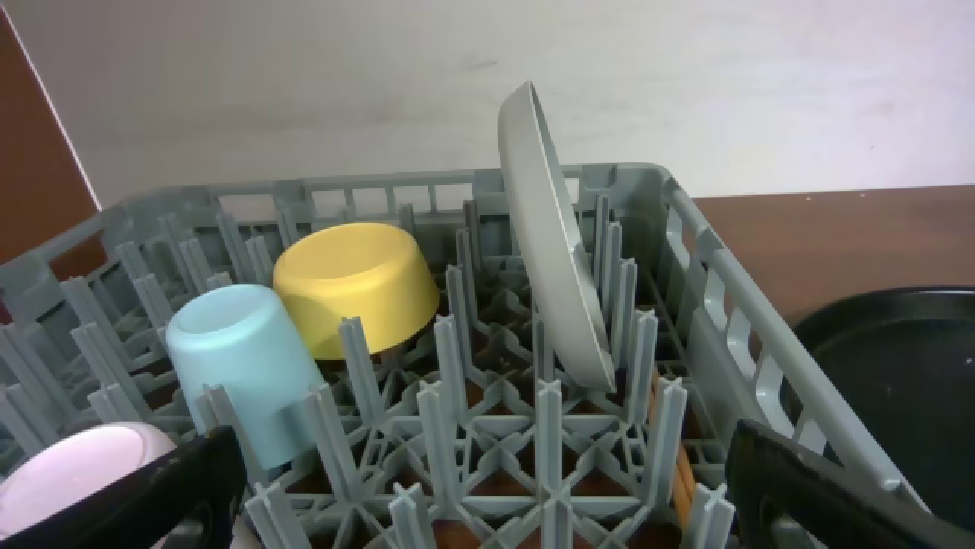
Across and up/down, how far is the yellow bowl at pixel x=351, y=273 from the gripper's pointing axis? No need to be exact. 9 cm left; 6 cm down
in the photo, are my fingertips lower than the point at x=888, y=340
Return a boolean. true
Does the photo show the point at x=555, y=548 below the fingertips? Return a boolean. true
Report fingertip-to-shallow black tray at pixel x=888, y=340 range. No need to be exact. roughly 39 cm
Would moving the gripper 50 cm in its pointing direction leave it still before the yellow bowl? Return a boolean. false
